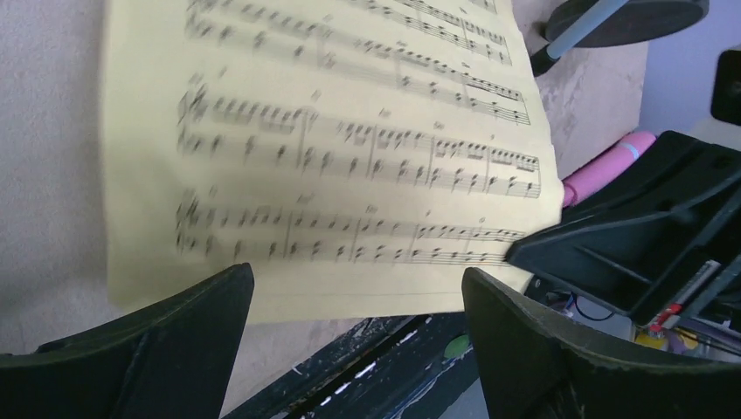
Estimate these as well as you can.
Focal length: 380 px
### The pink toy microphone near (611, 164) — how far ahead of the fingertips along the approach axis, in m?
0.275 meters

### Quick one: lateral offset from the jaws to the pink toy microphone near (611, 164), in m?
Right by 0.302 meters

